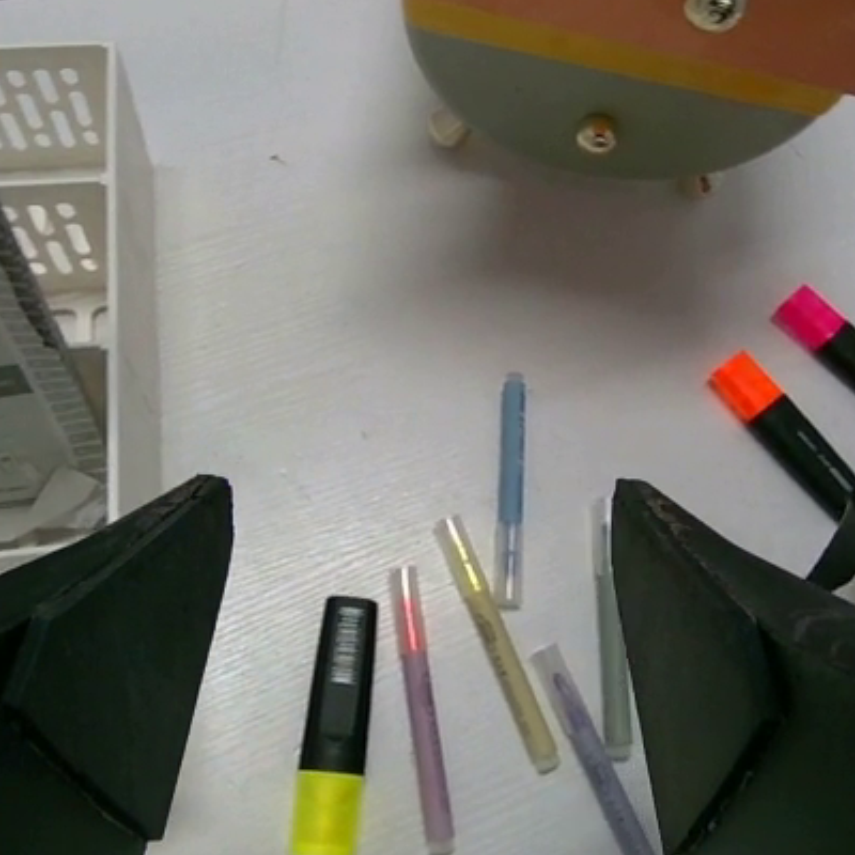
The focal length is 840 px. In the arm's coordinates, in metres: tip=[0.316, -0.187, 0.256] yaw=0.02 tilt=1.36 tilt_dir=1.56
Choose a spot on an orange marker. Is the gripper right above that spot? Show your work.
Orange marker: pixel (747, 387)
Where the gripper would land: (351, 690)
Error right in the image ≈ 0.199 m
Error up in the image ≈ 0.157 m
Image right, in the arm's axes = (cos(yaw), sin(yaw)) = (cos(0.02), sin(0.02)) = (1.000, 0.020)
Image up, in the arm's axes = (-sin(yaw), cos(yaw)) = (-0.020, 1.000)
Move = error right · image right + error up · image up = 0.199 · (1.000, 0.020) + 0.157 · (-0.020, 1.000) = (0.196, 0.161) m
New position = tip + move = (0.316, -0.187) + (0.196, 0.161) = (0.512, -0.026) m
Distance to move = √(0.196² + 0.161²) = 0.254 m
Lined up (within 0.02 m)? 0.254 ≥ 0.02, so no
